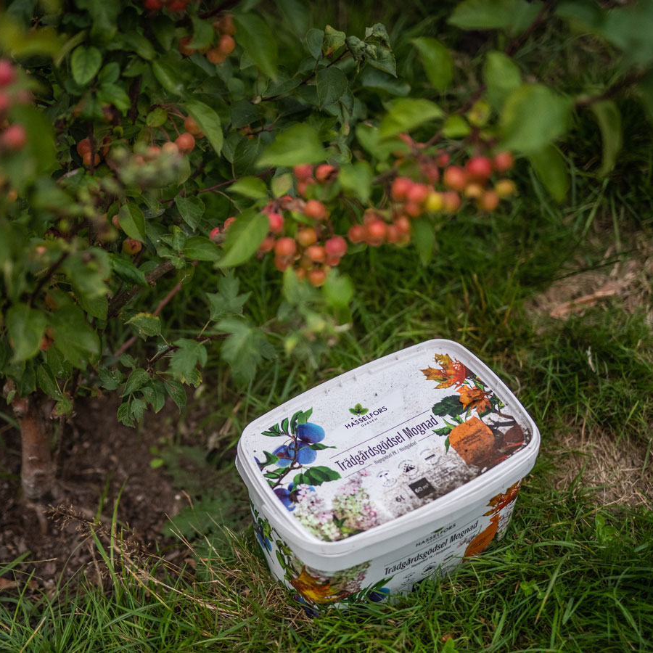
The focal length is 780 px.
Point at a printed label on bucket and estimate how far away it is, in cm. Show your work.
Pixel: (386, 445)
Edges: (268, 485), (503, 406)
Size in the image = √((503 - 268)² + (485 - 406)²) = 248 px
Actual size ≈ 24.2 cm
Depth = focal length × actual size / size in the image = 780 × 24.2 / 248 = 76.1 cm
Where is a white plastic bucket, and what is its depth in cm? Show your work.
Pixel: (385, 473)
Edges: (260, 540), (519, 402)
Size in the image = √((519 - 260)² + (540 - 402)²) = 293 px
Actual size ≈ 28.6 cm
Depth = focal length × actual size / size in the image = 780 × 28.6 / 293 = 76.1 cm
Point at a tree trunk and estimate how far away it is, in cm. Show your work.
Pixel: (34, 448)
Edges: (29, 397), (40, 498)
Size in the image = √((40 - 29)² + (498 - 397)²) = 102 px
Actual size ≈ 11.8 cm
Depth = focal length × actual size / size in the image = 780 × 11.8 / 102 = 90.2 cm
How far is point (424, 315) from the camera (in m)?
1.08
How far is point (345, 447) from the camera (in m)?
0.77
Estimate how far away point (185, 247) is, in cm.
71.7
